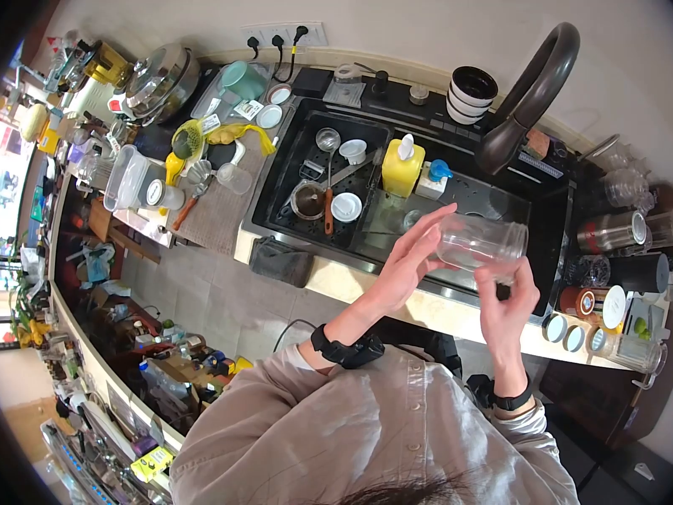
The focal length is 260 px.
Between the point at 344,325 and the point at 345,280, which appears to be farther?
the point at 345,280

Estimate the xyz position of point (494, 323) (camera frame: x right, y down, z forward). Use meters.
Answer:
(0.174, 0.081, 0.242)

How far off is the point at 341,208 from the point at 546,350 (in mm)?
610

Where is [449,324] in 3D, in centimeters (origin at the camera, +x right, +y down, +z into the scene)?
(23.7, 15.5, 49.5)

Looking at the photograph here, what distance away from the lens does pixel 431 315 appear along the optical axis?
0.50 m

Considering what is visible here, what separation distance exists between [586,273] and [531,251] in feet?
0.65

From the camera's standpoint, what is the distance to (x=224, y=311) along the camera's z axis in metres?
1.35

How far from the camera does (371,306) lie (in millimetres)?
305

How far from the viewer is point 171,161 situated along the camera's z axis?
1.766 ft

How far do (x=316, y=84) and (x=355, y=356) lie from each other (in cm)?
57.6

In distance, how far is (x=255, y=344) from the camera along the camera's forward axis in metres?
1.35

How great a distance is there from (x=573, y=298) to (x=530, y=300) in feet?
1.26

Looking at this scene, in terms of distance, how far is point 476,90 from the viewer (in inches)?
15.23

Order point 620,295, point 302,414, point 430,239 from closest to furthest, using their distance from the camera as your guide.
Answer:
point 302,414 < point 430,239 < point 620,295

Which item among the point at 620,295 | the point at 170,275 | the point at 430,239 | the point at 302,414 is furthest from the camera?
the point at 170,275

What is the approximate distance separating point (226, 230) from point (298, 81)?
396mm

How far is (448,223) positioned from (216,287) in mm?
1430

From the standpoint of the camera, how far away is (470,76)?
0.37 m

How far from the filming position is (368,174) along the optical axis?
0.63m

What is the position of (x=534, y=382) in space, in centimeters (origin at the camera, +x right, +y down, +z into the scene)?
(98.3, 68.0, 89.8)

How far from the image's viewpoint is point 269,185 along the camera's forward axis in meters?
0.59

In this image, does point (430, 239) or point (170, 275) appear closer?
point (430, 239)

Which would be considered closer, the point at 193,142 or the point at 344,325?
the point at 344,325
